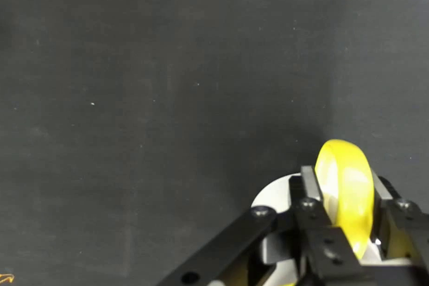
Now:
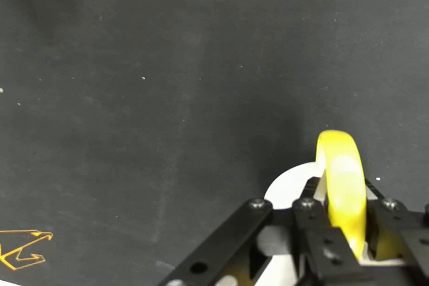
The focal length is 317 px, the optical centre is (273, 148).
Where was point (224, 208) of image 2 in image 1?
[196, 235]
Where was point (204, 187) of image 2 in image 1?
[171, 215]
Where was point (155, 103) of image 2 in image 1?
[109, 129]
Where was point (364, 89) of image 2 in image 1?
[332, 100]
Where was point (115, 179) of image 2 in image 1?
[74, 213]
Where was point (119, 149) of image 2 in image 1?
[75, 181]
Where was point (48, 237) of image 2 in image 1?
[9, 279]
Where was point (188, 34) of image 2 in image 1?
[136, 53]
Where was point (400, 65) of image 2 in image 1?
[368, 72]
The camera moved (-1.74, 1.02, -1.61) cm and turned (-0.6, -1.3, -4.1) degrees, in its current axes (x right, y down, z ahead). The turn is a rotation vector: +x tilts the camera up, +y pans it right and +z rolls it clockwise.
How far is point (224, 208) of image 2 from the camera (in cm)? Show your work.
Match in image 1: (196, 235)
Lens distortion: small
Without the rotation = (196, 235) rotated by (0.6, 1.3, 4.1) degrees = (198, 226)
Disparity in x = 198 - 224 = -26 px
Pixels from centre = 198 - 273 = -75 px
Depth = (focal length * move right - pixels from centre * move ahead) / disparity = (317 * (-1.74) - (-75) * (-1.61)) / (-26) = (-551.58 - 120.75) / (-26) = -672.33 / (-26) = 25.9 cm
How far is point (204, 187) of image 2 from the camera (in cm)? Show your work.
Match in image 1: (171, 215)
Lens distortion: small
Without the rotation = (171, 215) rotated by (0.6, 1.3, 4.1) degrees = (175, 204)
Disparity in x = 175 - 204 = -29 px
Pixels from centre = 175 - 273 = -98 px
Depth = (focal length * move right - pixels from centre * move ahead) / disparity = (317 * (-1.74) - (-98) * (-1.61)) / (-29) = (-551.58 - 157.78) / (-29) = -709.36 / (-29) = 24.5 cm
